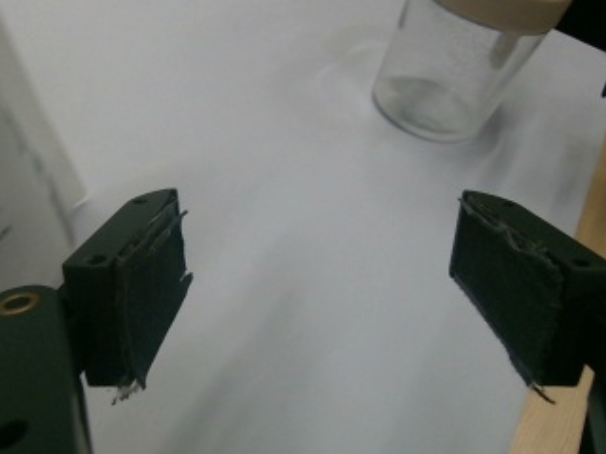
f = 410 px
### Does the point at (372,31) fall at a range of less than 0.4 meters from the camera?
Yes

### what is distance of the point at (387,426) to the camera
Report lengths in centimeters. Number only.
15.3

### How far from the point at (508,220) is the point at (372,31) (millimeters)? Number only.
302

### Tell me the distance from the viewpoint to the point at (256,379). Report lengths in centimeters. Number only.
15.4

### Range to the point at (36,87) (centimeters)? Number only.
22.4

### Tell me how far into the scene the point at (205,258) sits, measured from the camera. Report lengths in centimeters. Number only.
18.1

